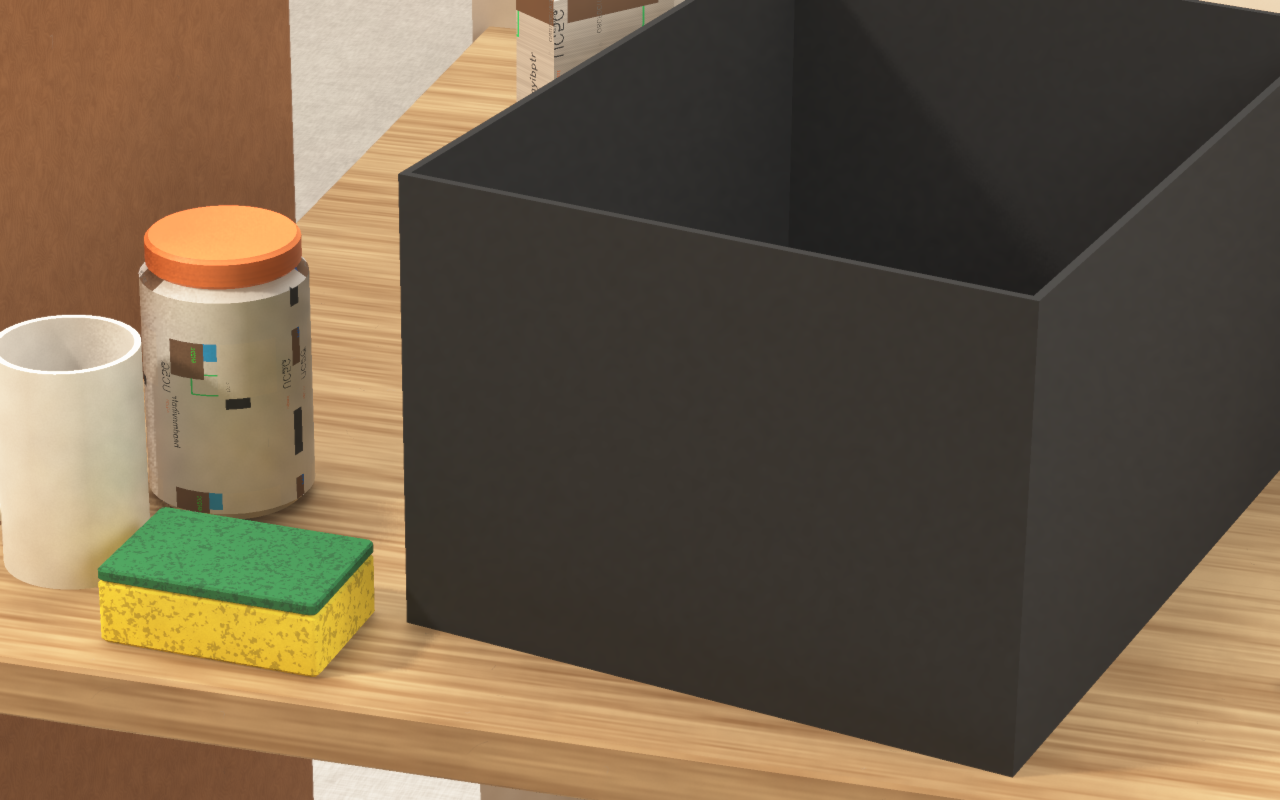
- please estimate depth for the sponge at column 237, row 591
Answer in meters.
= 1.68
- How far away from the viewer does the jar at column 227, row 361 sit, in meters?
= 1.79
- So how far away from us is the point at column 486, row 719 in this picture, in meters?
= 1.65
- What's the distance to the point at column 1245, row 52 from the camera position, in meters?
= 1.87
